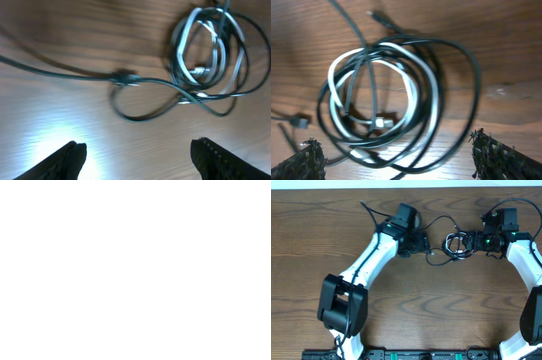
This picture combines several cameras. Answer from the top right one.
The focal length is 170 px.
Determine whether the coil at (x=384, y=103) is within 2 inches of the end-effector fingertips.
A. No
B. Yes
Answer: A
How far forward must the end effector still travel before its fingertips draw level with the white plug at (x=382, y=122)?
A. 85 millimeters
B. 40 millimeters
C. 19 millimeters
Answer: A
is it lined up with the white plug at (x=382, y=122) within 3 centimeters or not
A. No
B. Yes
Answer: A
